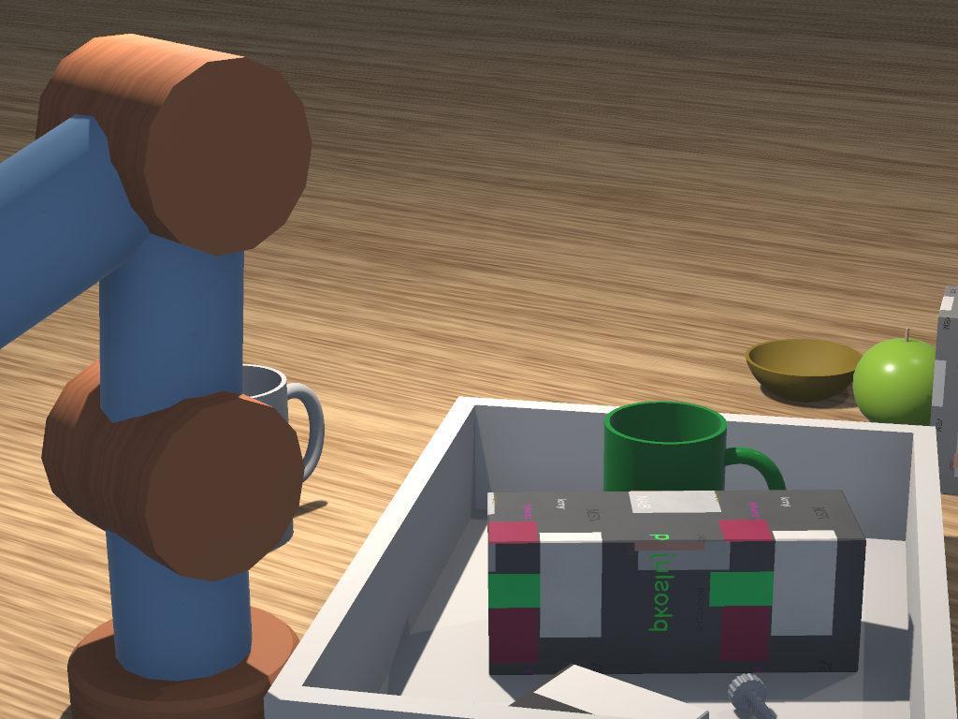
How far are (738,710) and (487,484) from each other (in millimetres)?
294

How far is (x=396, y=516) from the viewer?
3.270 feet

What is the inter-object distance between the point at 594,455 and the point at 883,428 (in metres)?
0.180

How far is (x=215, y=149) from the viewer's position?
2.692 feet

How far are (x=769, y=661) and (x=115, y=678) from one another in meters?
0.342

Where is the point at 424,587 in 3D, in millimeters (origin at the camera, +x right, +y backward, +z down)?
(-32, -1051, 131)

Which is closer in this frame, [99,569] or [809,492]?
[809,492]

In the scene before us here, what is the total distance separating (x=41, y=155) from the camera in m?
0.820

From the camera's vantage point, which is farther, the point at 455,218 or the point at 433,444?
the point at 455,218

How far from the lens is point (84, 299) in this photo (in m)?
1.655

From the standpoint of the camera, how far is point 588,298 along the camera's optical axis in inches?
64.71

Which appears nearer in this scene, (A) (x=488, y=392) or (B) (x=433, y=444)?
(B) (x=433, y=444)

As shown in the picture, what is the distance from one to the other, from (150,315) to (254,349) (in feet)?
2.175

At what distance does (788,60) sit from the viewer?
112.32 inches

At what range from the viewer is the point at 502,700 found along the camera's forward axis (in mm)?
948

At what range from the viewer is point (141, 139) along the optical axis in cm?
80.0

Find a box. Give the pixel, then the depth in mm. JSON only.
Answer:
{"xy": [674, 581], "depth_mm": 956}

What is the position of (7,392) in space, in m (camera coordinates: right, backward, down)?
(-0.366, -1.417, 0.026)
